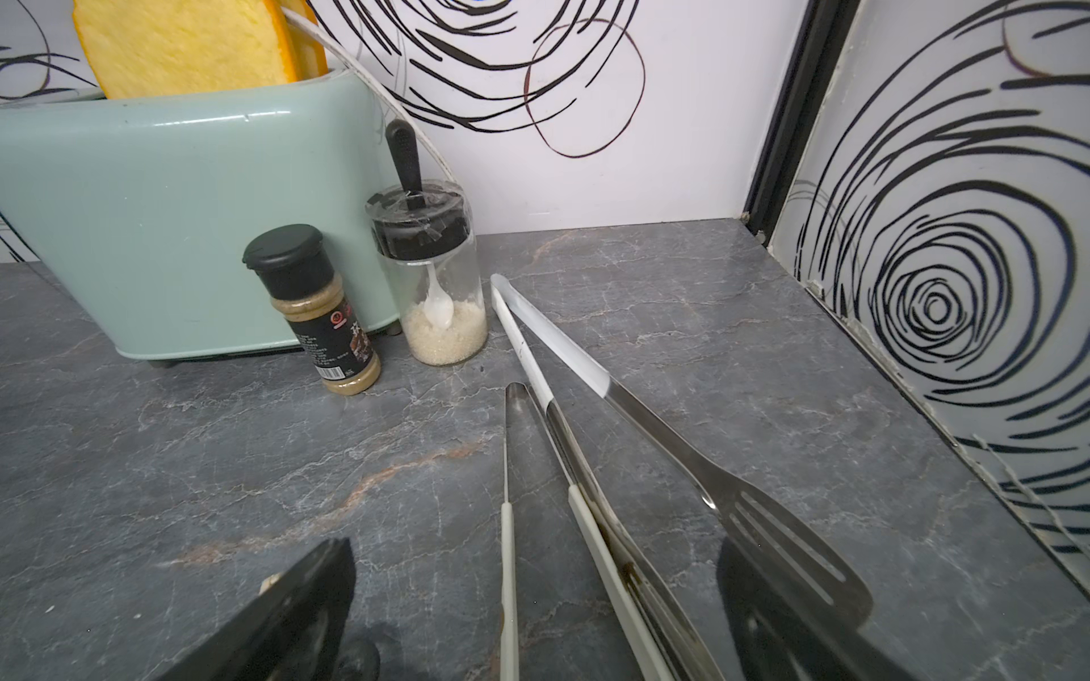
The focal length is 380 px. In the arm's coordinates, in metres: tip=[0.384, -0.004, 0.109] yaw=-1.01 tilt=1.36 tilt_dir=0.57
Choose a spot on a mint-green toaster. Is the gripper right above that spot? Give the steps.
Mint-green toaster: at (142, 188)
Going straight down, the gripper lands at: (548, 671)
Gap right in the image ≈ -0.220 m
Gap up in the image ≈ 0.172 m
Image right, in the arm's axes = (cos(yaw), sin(yaw)) = (cos(-1.01), sin(-1.01)) = (0.532, -0.847)
Image up, in the arm's axes = (-sin(yaw), cos(yaw)) = (0.847, 0.532)
Move = gap right × image right + gap up × image up = -0.220 × (0.532, -0.847) + 0.172 × (0.847, 0.532) = (0.029, 0.278) m
Goal = tip + move = (0.384, -0.004) + (0.029, 0.278) = (0.413, 0.274) m
Distance to move = √(0.029² + 0.278²) = 0.280 m
Lined up (within 0.02 m)? 0.280 ≥ 0.02, so no
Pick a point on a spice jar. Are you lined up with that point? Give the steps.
Spice jar: at (285, 256)
Going straight down, the gripper lands at: (548, 671)
Gap right in the image ≈ -0.133 m
Gap up in the image ≈ 0.141 m
Image right, in the arm's axes = (cos(yaw), sin(yaw)) = (cos(-1.01), sin(-1.01)) = (0.532, -0.847)
Image up, in the arm's axes = (-sin(yaw), cos(yaw)) = (0.847, 0.532)
Move = gap right × image right + gap up × image up = -0.133 × (0.532, -0.847) + 0.141 × (0.847, 0.532) = (0.049, 0.188) m
Goal = tip + move = (0.384, -0.004) + (0.049, 0.188) = (0.433, 0.184) m
Distance to move = √(0.049² + 0.188²) = 0.194 m
Lined up (within 0.02 m)? 0.194 ≥ 0.02, so no
